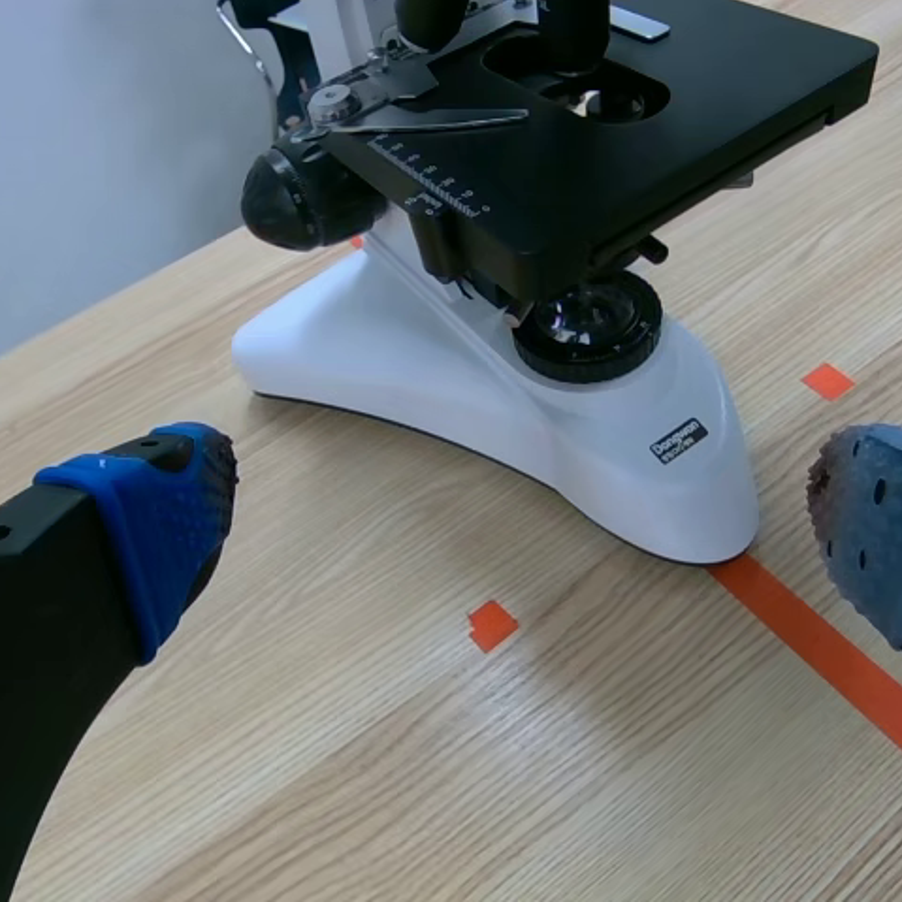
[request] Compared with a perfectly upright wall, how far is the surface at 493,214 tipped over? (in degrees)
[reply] Approximately 87°
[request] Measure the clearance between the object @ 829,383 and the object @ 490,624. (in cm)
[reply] Approximately 19.6 centimeters
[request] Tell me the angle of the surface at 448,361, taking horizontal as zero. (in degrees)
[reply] Approximately 28°
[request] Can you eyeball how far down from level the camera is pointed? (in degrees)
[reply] Approximately 50°
